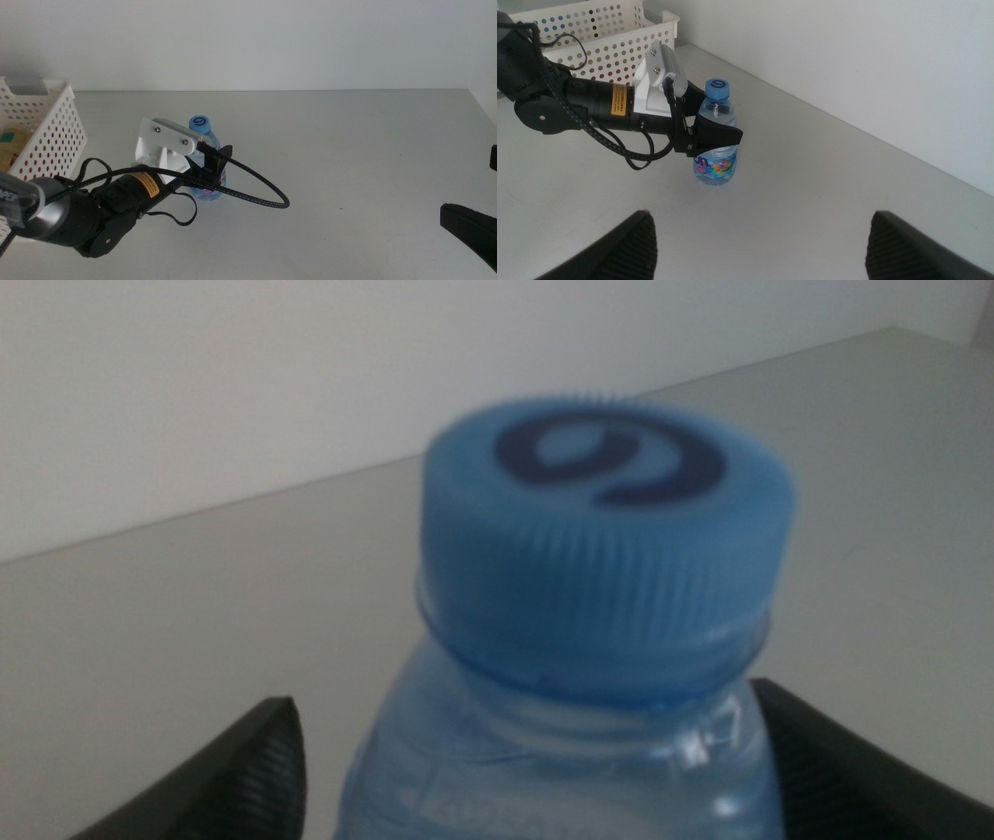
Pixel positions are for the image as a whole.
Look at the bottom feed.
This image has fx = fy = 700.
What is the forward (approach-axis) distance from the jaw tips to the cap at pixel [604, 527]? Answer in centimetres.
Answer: I'd say 23.2 cm.
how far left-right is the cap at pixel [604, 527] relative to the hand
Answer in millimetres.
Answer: It comes to 50 mm to the right.
